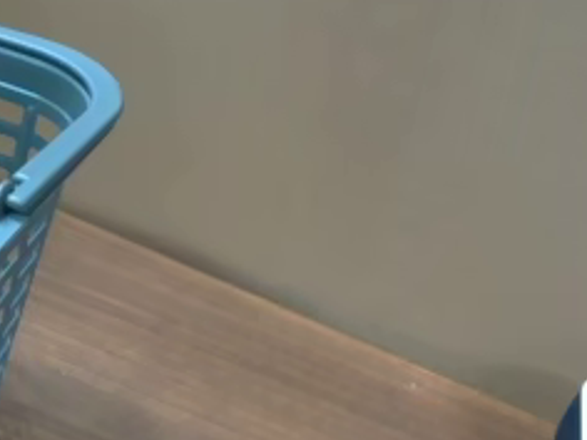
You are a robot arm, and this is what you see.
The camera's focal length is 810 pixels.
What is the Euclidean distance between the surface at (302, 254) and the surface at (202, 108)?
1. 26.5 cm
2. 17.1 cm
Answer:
2
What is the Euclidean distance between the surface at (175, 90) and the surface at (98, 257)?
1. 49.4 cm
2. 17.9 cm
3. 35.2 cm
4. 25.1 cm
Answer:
2
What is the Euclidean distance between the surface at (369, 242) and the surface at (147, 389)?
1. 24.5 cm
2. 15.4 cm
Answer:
1
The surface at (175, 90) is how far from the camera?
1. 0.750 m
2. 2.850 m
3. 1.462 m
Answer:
1
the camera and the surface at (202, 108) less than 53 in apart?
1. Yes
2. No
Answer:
1
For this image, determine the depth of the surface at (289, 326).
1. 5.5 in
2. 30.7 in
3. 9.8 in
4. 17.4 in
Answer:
2
